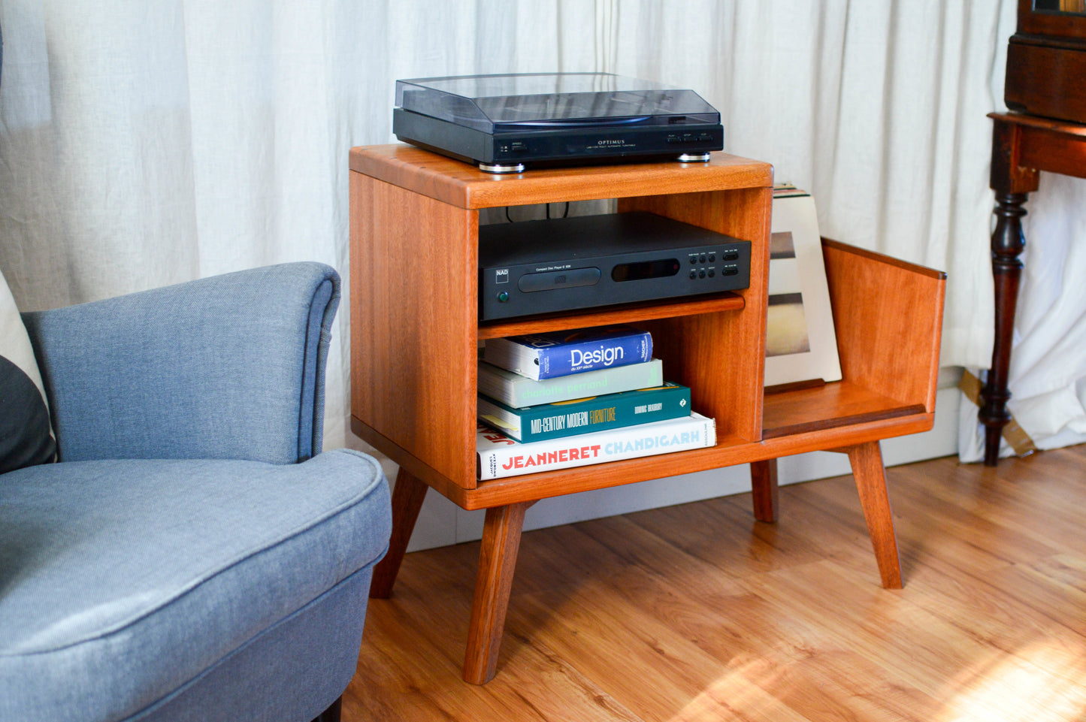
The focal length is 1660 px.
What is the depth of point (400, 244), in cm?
244.6
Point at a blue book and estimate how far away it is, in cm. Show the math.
Location: (569, 351)
Opposite edges: (485, 357), (651, 344)
Size in pixels = sqrt((651 - 485)^2 + (357 - 344)^2) = 167 px
Physical size: about 25.2 cm
Distance = focal length * physical size / size in pixels = 1660 * 25.2 / 167 = 250.5 cm
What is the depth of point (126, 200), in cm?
253.8
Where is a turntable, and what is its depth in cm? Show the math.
Location: (555, 119)
Opposite edges: (392, 115), (721, 128)
Size in pixels = sqrt((721 - 392)^2 + (128 - 115)^2) = 329 px
Physical size: about 48.0 cm
Distance = focal length * physical size / size in pixels = 1660 * 48.0 / 329 = 242.2 cm
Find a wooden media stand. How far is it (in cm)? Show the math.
Location: (685, 336)
Opposite edges: (354, 336), (936, 370)
Size in pixels = sqrt((936 - 354)^2 + (370 - 336)^2) = 583 px
Physical size: about 88.6 cm
Distance = focal length * physical size / size in pixels = 1660 * 88.6 / 583 = 252.3 cm
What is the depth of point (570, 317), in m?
2.411
